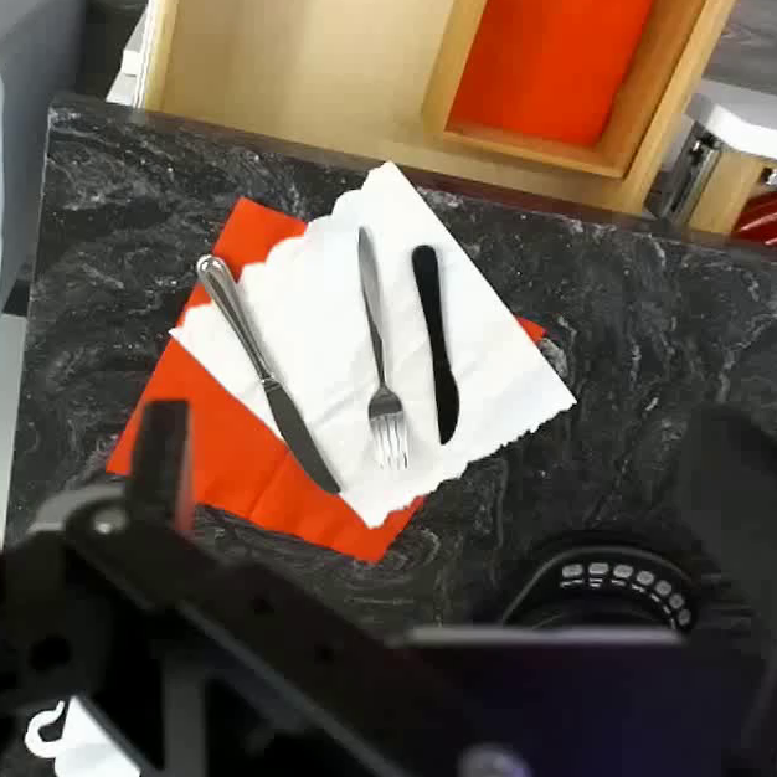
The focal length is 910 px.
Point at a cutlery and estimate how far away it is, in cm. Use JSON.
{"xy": [389, 423], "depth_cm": 69.4}
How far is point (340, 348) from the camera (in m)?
0.659
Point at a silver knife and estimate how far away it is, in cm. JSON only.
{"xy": [217, 283], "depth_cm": 62.8}
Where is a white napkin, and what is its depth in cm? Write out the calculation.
Pixel: (299, 287)
Opposite edges: (303, 413), (483, 279)
Size in the image = √((483 − 303)² + (413 − 279)²) = 224 px
True size ≈ 16.5 cm
Depth = focal length × true size ÷ size in the image = 910 × 16.5 ÷ 224 = 67.0 cm
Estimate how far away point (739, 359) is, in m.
0.674
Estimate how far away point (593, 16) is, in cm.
68.1
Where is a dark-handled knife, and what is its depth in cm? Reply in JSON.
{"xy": [427, 268], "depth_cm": 62.8}
